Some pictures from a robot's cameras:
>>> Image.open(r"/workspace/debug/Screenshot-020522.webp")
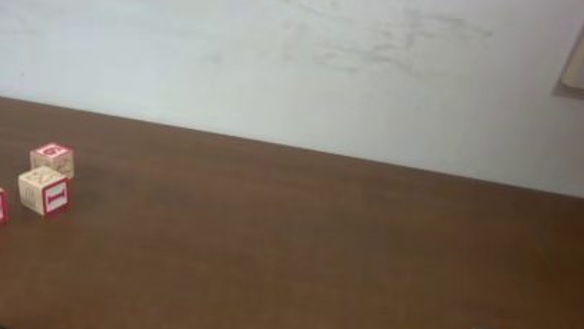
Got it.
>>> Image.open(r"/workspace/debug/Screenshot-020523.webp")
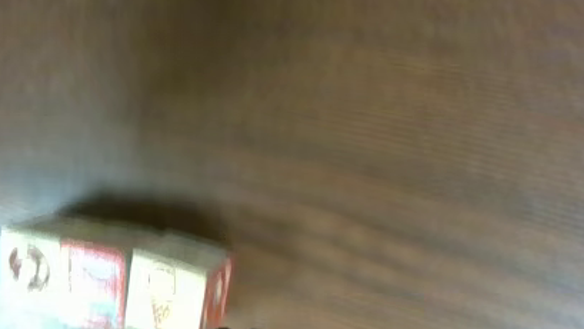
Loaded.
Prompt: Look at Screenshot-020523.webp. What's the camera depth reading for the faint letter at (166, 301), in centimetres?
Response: 16.2

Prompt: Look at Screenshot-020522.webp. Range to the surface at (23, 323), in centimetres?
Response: 28.6

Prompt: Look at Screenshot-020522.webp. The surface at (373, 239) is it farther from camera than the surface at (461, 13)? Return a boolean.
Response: false

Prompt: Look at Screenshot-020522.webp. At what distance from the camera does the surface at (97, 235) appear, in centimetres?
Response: 38.4

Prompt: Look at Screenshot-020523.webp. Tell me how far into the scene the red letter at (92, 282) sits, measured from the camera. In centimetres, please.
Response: 16.8

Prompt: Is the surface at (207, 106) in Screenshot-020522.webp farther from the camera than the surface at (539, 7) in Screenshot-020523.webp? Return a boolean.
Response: true

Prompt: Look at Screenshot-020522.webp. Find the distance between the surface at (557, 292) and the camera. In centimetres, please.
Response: 45.1

